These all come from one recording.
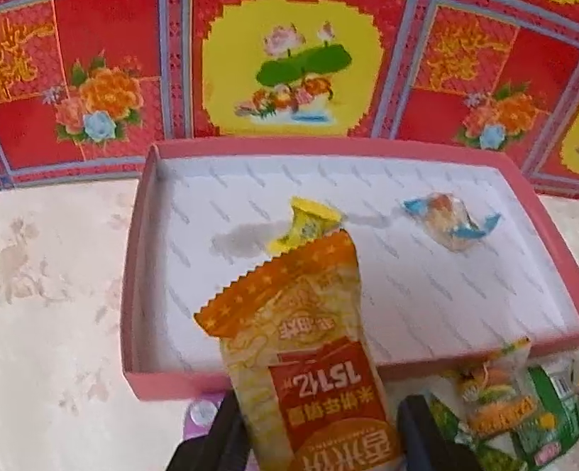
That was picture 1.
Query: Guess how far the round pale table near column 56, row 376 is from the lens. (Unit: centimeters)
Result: 20 centimetres, roughly.
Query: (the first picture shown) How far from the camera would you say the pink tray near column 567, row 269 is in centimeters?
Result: Approximately 26 centimetres.
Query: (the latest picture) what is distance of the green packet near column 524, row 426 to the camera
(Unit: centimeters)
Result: Somewhere near 18 centimetres.
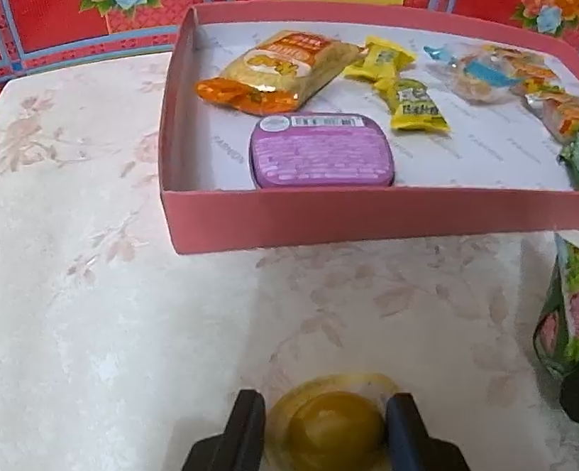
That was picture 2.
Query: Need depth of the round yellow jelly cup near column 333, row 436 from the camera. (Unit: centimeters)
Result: Approximately 11 centimetres.
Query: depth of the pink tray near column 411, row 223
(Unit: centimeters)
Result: Maybe 16 centimetres.
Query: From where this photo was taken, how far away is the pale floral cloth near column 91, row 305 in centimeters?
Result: 15 centimetres from the camera.
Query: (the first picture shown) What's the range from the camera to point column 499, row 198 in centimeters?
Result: Maybe 33 centimetres.
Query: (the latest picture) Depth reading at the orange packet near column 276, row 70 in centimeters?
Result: Looks like 20 centimetres.
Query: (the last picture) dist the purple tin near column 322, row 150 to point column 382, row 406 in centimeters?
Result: Straight line: 10 centimetres.
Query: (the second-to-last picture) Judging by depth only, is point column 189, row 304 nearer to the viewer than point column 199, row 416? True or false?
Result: False
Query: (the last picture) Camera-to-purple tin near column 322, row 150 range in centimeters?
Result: Looks like 17 centimetres.
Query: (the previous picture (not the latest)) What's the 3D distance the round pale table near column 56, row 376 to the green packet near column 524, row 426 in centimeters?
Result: Straight line: 25 centimetres.
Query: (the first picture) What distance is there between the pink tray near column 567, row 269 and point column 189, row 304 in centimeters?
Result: They're about 25 centimetres apart.
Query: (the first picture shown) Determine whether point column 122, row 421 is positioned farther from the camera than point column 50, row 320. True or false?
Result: False
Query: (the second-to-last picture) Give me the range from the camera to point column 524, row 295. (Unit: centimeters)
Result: Maybe 27 centimetres.
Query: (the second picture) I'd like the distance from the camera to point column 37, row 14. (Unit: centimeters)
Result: Its depth is about 22 centimetres.
